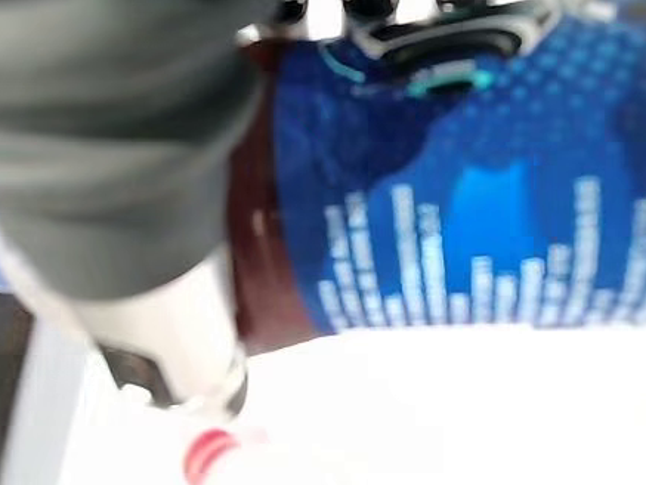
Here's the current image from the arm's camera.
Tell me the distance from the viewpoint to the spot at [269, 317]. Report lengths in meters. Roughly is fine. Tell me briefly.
Relative to the camera, the spot at [269, 317] sits at a depth of 0.11 meters.
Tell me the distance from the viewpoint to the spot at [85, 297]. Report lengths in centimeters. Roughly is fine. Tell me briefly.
The spot at [85, 297] appears at a camera distance of 8 centimeters.
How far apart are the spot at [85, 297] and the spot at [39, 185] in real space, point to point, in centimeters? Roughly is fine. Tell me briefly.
The distance of the spot at [85, 297] from the spot at [39, 185] is about 3 centimeters.
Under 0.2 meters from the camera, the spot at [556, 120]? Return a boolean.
true
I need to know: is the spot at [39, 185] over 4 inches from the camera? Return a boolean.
false
